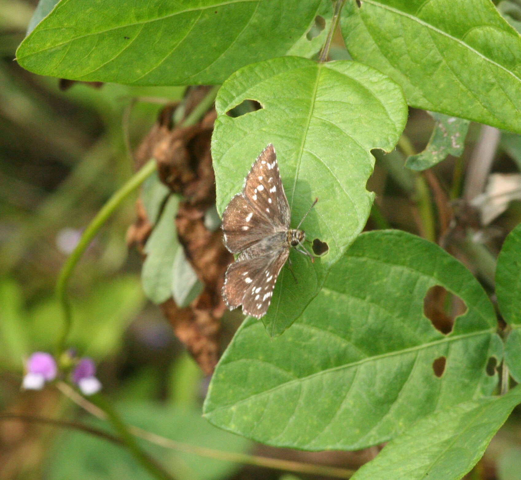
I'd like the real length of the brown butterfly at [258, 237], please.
Roughly 2.8 centimetres.
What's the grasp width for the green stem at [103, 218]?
Roughly 0.2 centimetres.
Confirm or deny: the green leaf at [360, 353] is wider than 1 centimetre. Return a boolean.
True
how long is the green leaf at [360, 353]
Roughly 5.0 centimetres.
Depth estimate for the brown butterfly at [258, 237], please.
Roughly 15.5 centimetres.
